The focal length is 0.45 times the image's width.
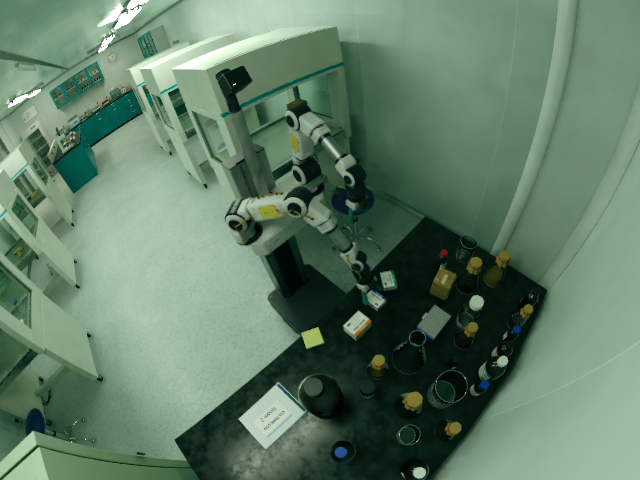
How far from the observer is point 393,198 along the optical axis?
8.988ft

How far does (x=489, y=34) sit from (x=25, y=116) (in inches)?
394.63

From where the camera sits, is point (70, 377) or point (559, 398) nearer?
point (559, 398)

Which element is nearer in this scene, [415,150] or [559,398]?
[559,398]

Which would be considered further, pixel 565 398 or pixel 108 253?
pixel 108 253

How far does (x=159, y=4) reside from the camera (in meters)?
2.613

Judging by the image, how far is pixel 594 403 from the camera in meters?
0.240

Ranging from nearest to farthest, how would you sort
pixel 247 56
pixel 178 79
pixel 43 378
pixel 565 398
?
pixel 565 398
pixel 247 56
pixel 178 79
pixel 43 378

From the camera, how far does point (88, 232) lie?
3.346 m

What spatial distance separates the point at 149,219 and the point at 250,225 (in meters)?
2.775

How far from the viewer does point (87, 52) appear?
12.359 feet

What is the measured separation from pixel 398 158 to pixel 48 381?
154.99 inches

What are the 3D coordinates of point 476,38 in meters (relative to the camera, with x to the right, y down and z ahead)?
(0.896, -1.153, 1.205)

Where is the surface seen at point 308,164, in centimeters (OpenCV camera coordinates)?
(-4.9, -31.9, 119.5)

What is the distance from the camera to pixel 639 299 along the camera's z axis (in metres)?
0.257

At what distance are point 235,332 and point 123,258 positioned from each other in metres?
1.872

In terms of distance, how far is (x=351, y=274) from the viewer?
7.495 feet

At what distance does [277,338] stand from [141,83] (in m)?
3.997

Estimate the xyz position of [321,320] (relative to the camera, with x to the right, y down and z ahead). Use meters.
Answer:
(0.006, 0.337, 1.181)

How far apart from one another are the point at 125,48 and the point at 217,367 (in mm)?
9034

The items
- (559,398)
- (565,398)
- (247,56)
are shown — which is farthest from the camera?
(247,56)

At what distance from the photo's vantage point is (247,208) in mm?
1031

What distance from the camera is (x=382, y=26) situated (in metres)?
1.594
